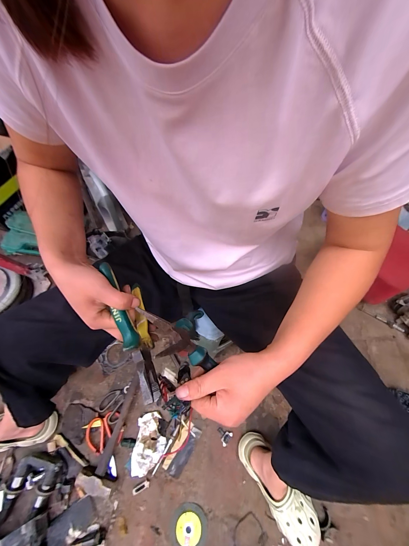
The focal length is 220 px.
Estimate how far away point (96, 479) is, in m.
0.642
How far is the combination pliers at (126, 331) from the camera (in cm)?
30.4
